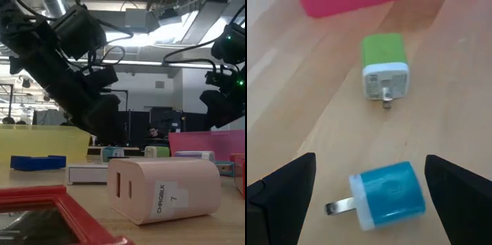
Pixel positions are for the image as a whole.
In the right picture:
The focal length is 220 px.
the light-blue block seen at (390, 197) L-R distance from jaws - 1.0cm right
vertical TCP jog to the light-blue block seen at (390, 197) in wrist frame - 1.6cm down
